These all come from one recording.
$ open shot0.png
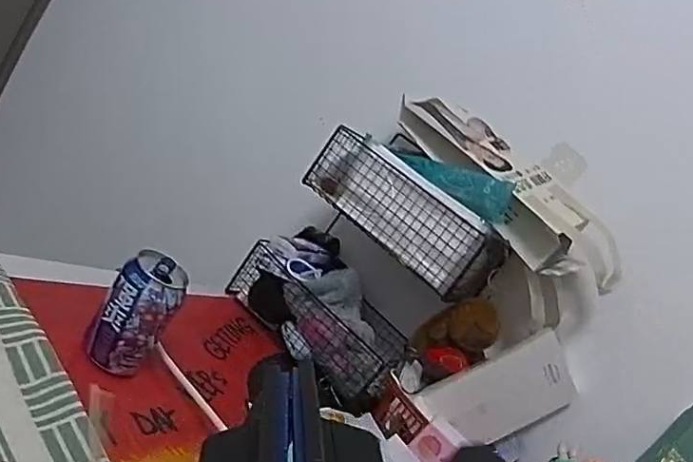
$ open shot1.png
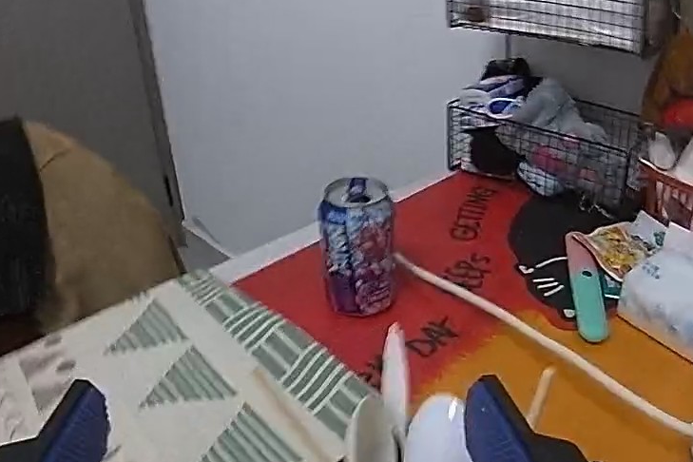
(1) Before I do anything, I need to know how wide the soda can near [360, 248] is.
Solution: 6.1 centimetres
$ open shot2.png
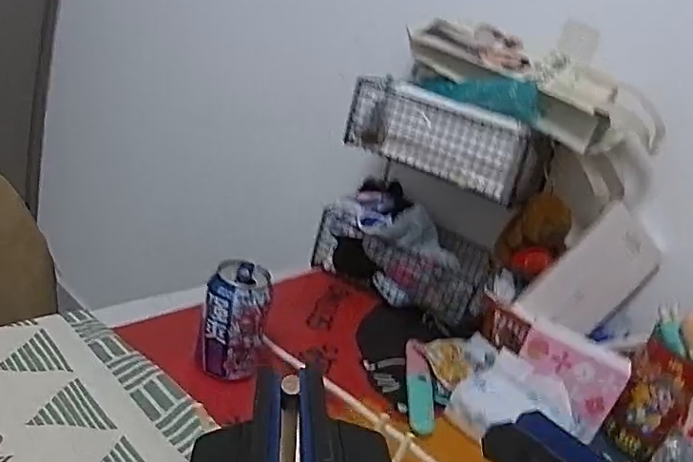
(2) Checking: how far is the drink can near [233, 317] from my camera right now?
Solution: 55.0 centimetres
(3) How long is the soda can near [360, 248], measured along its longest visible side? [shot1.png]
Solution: 12.3 centimetres
